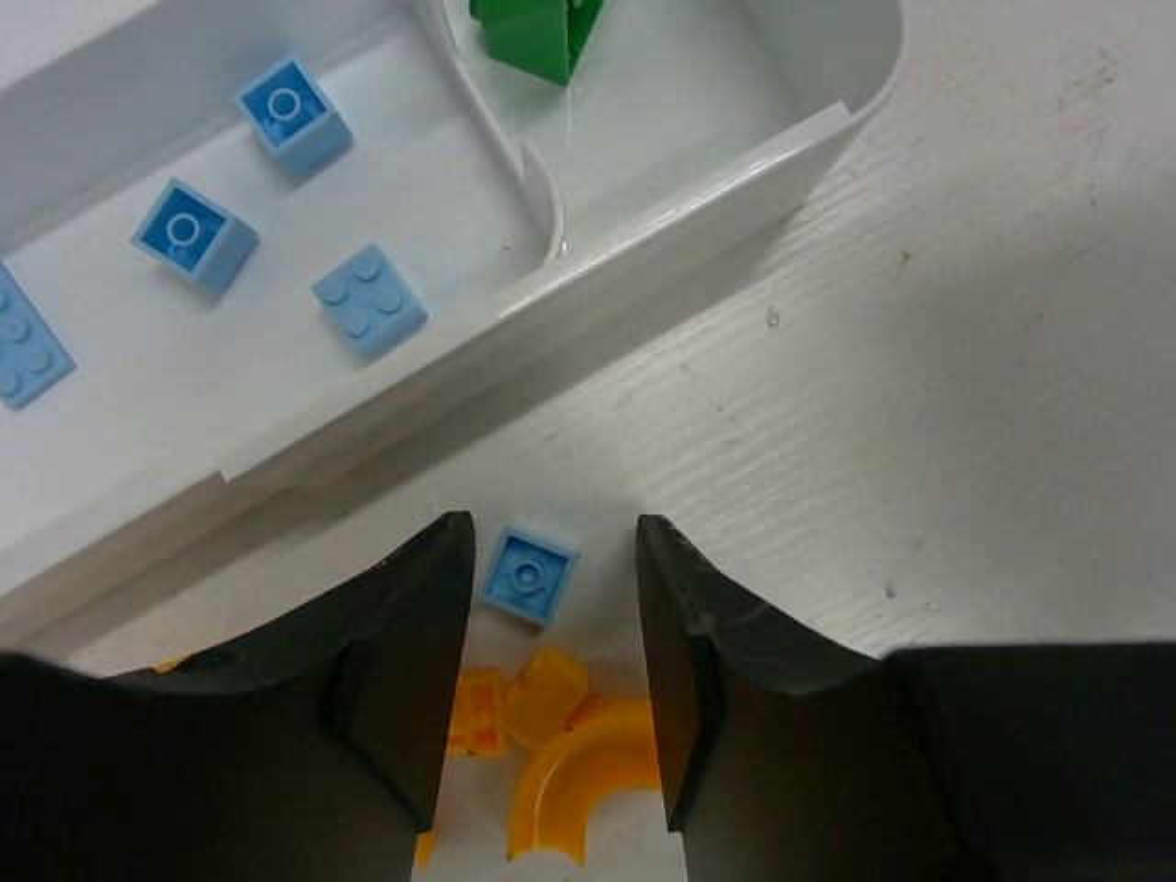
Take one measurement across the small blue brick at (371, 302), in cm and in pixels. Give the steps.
Physical size ≈ 1.6 cm
Endpoints: (336, 329), (402, 280)
Size in pixels = √((402 - 336)² + (329 - 280)²) = 82 px
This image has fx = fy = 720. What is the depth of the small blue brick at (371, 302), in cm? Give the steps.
Depth = focal length × physical size / size in pixels = 720 × 1.6 / 82 = 14.0 cm
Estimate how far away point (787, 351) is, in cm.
15.7
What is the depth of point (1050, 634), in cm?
15.4
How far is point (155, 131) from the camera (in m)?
0.148
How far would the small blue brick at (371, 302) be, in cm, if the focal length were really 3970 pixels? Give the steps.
Depth = focal length × physical size / size in pixels = 3970 × 1.6 / 82 = 77.5 cm
